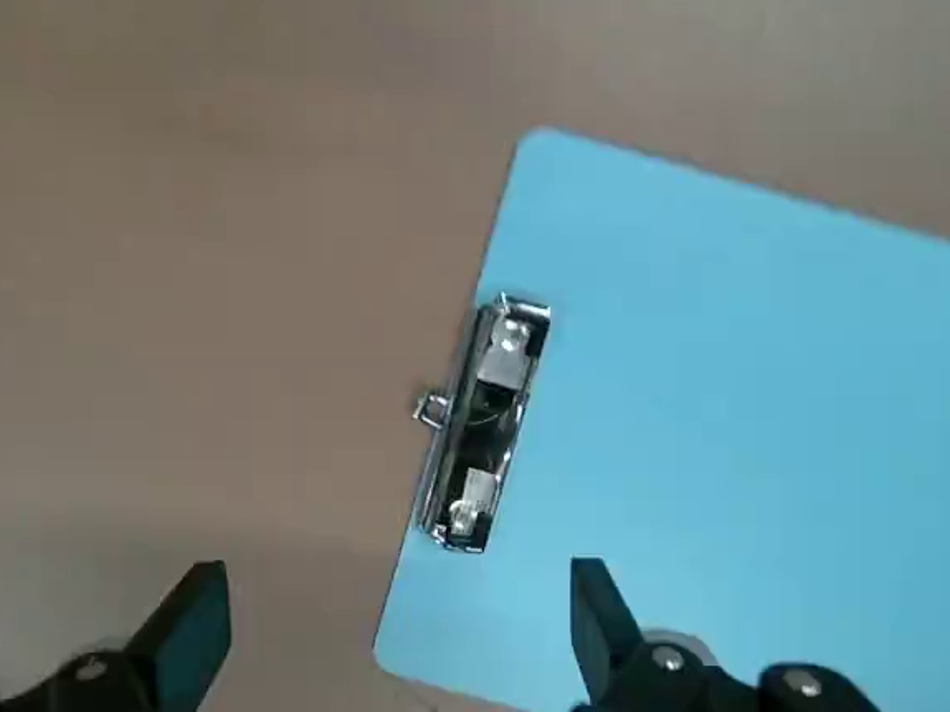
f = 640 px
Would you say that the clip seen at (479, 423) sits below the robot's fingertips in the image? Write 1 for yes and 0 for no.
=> 0
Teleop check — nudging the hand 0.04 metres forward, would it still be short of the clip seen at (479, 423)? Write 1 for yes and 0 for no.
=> 1
